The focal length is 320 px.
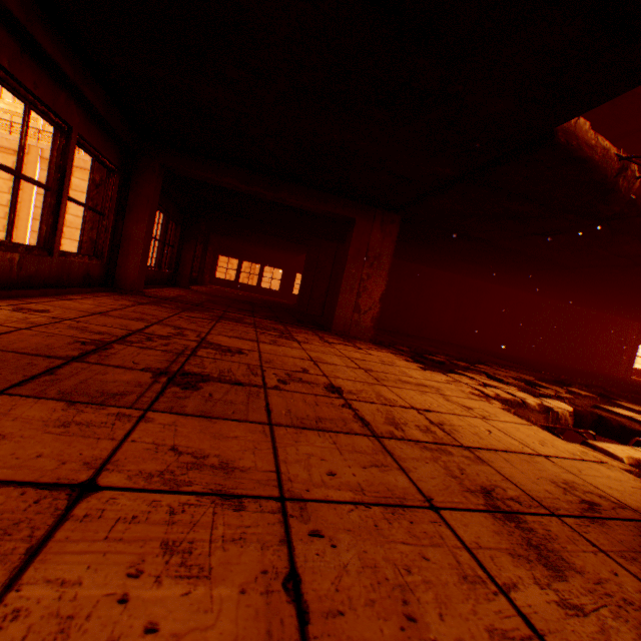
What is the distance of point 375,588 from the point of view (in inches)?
30.2

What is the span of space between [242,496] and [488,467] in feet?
4.13

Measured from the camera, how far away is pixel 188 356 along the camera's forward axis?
246 centimetres

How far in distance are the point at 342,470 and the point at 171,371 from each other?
51.3 inches

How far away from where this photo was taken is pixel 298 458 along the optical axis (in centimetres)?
129

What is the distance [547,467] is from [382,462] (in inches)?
42.0

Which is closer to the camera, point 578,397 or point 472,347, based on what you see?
point 578,397

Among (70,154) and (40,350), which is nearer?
(40,350)

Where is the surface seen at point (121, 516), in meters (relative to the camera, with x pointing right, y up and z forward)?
(-0.51, -0.50, 0.82)

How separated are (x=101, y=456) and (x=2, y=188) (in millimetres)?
48238

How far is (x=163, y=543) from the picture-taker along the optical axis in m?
0.77

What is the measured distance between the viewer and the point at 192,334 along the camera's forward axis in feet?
11.0

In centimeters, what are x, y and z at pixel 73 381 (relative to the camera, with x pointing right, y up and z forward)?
(-121, -30, 156)

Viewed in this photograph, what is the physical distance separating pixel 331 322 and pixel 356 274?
1.10m

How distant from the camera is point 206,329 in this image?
3.83 metres

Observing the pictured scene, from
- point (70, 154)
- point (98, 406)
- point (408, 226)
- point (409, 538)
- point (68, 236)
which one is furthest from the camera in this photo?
point (68, 236)

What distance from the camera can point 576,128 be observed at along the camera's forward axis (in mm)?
3256

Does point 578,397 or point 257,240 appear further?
point 257,240

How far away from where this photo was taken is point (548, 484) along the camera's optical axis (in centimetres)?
156

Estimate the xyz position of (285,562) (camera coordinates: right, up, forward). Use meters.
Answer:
(-0.08, -0.59, 0.79)

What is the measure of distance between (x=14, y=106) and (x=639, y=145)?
60.9m

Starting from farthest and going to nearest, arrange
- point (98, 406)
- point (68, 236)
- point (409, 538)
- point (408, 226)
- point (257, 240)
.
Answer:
point (68, 236)
point (257, 240)
point (408, 226)
point (98, 406)
point (409, 538)

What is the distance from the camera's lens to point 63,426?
3.81 ft
